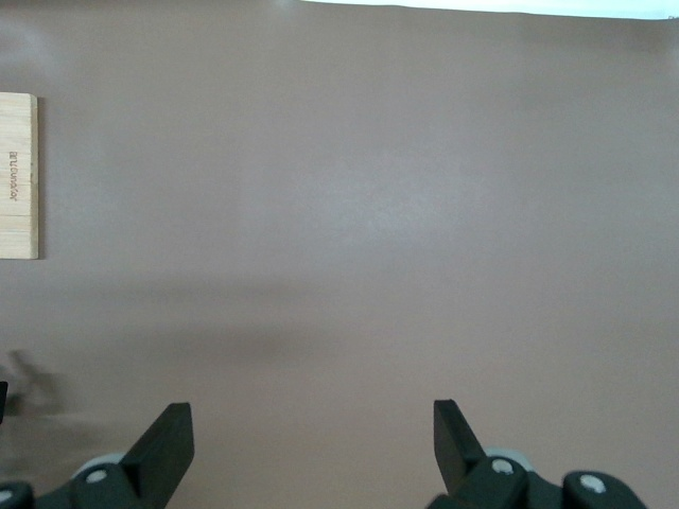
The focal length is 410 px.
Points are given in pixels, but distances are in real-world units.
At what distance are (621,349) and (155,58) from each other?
863mm

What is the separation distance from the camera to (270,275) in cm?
63.2

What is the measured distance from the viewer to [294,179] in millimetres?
625

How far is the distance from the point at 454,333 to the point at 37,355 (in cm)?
64.4

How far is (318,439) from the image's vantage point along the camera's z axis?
65.1 centimetres

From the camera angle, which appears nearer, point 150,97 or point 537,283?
point 150,97

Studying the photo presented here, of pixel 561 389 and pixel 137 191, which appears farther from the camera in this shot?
pixel 561 389

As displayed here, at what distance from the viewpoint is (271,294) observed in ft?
2.08

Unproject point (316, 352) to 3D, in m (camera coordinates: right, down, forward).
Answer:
(-0.040, 0.151, 0.643)

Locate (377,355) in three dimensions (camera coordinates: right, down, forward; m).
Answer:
(0.055, 0.157, 0.648)

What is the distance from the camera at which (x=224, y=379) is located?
2.091 feet

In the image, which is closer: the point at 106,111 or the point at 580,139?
the point at 106,111

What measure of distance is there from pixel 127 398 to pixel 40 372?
135mm

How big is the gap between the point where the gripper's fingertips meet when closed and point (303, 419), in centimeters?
52.5

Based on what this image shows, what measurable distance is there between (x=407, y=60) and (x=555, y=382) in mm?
564

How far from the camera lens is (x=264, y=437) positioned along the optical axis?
2.120 ft

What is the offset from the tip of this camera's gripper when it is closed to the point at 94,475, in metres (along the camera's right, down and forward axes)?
(-0.052, -0.004, -0.060)

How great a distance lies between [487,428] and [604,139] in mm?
501

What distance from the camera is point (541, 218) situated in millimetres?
649

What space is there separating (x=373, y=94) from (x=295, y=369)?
441 millimetres

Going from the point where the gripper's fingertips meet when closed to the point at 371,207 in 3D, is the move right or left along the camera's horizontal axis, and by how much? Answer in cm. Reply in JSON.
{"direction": "right", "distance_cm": 5.7}

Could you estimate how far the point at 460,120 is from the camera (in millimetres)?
633

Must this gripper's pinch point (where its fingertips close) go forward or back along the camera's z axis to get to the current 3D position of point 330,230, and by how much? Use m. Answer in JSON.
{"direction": "forward", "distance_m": 0.469}

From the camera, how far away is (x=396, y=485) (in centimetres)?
66.3

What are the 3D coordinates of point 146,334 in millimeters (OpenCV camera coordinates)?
(-299, 120, 627)
